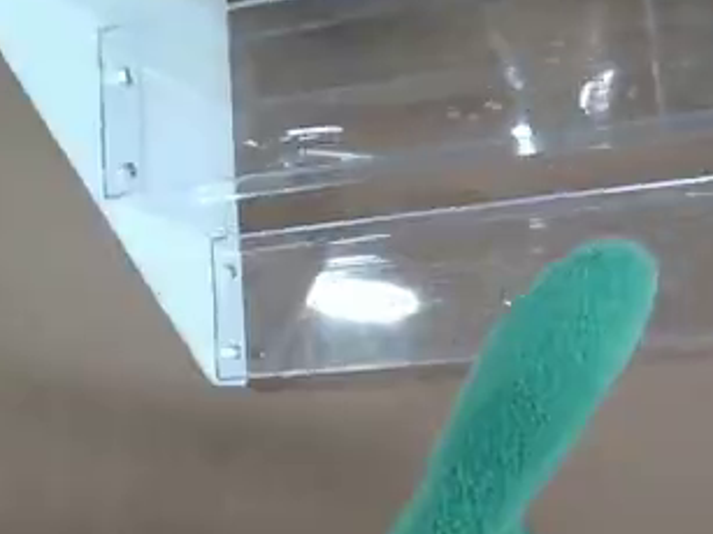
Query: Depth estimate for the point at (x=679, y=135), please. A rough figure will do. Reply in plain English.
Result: 45 centimeters.
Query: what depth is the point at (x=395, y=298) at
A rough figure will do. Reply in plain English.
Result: Around 49 centimeters.
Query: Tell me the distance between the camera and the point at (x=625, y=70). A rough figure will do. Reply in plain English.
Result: Depth: 46 centimeters.
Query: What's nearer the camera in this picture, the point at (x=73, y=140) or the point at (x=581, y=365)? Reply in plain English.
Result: The point at (x=581, y=365) is closer.
